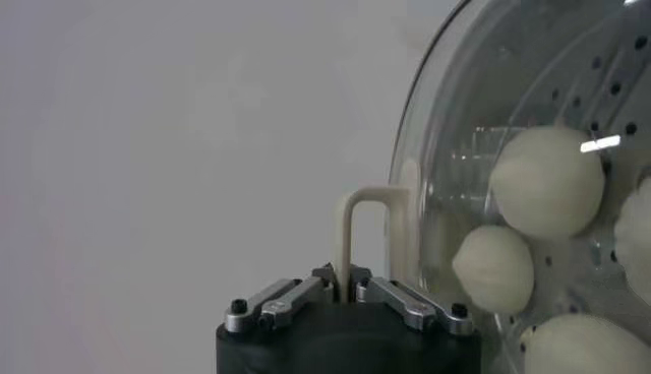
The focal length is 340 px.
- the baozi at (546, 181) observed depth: 22.5 centimetres
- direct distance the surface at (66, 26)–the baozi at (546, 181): 65.6 centimetres
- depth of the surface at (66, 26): 50.2 centimetres
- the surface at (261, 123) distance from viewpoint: 50.9 centimetres
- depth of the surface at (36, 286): 45.9 centimetres
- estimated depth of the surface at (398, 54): 53.7 centimetres
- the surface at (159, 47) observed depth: 51.1 centimetres
